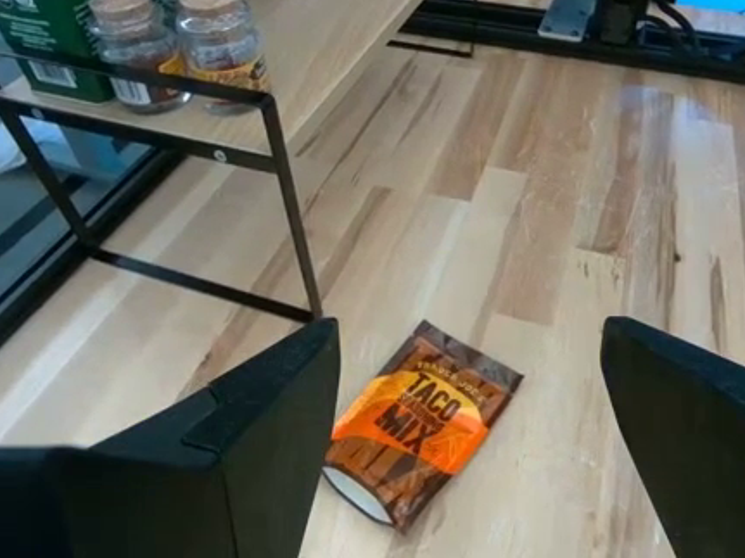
To grasp the packet, the gripper must open about 0.075 meters.
The scene depth at the packet is 0.329 meters.
